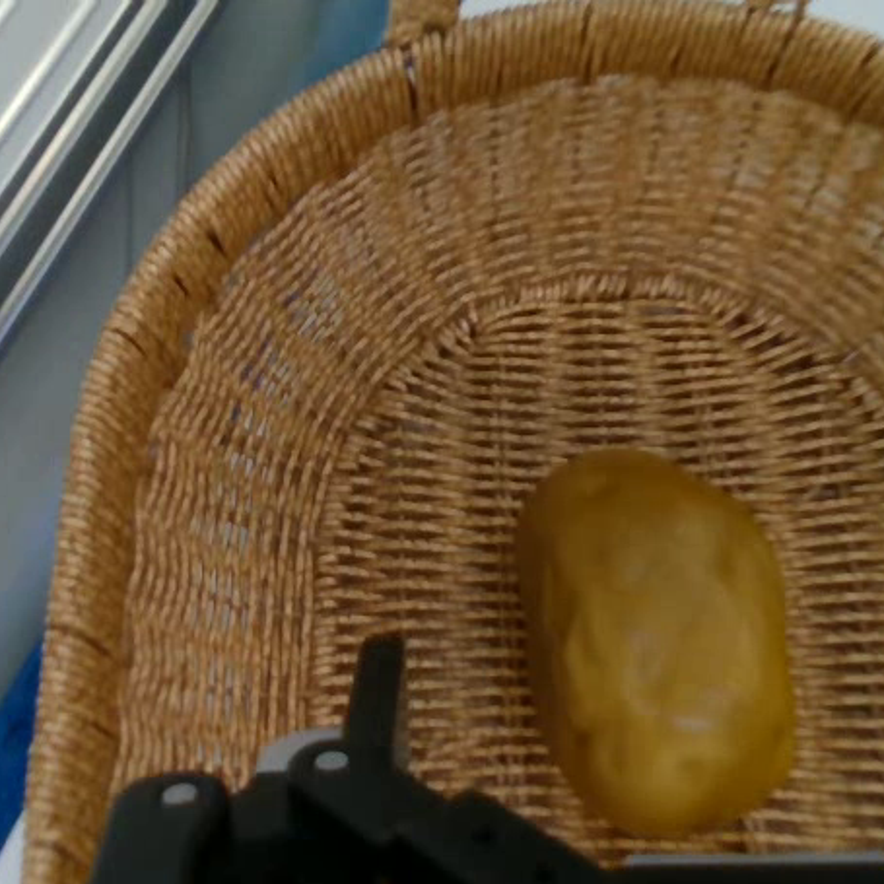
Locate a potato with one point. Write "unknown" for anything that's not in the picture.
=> column 657, row 640
